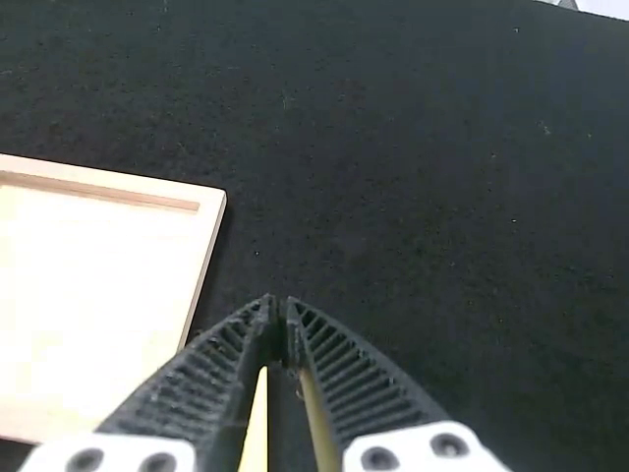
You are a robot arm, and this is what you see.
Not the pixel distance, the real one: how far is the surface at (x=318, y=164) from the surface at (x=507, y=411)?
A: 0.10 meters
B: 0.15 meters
B
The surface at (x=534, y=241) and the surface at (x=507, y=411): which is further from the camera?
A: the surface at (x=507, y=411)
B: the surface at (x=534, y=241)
B
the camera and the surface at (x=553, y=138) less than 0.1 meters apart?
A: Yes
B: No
B
